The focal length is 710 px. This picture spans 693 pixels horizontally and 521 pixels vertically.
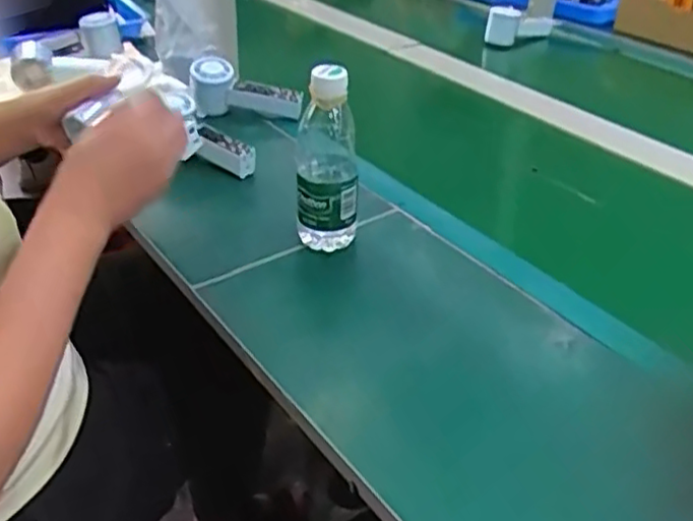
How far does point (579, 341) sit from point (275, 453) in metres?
0.792

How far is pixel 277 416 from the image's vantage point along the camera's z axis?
1.275 metres

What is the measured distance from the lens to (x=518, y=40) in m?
1.444

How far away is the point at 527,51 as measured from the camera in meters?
1.483

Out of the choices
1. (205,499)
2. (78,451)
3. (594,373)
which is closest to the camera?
(594,373)

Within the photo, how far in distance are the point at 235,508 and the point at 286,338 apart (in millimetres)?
646

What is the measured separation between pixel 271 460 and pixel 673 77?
3.476 feet

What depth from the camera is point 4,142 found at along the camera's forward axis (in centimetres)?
88.5

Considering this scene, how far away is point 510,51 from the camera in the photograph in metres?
1.491

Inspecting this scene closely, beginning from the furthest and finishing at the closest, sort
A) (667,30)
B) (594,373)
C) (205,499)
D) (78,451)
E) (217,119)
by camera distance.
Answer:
1. (667,30)
2. (205,499)
3. (217,119)
4. (78,451)
5. (594,373)

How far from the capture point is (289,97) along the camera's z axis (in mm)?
1024

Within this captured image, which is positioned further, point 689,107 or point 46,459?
point 689,107

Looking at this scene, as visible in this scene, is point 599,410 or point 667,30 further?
point 667,30

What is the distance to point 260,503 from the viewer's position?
128.0cm

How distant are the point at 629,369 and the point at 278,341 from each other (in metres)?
0.347

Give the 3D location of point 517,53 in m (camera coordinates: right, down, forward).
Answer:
(0.361, -0.436, 1.491)

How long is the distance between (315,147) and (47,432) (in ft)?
1.190

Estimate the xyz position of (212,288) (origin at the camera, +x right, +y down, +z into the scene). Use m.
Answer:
(-0.127, 0.027, 0.672)

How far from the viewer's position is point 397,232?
2.528 feet

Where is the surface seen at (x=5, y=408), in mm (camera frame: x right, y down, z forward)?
(-276, 120, 573)

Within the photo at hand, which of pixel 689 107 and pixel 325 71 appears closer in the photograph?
pixel 325 71

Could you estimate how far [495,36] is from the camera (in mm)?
1429

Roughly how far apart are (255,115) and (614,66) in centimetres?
77.8
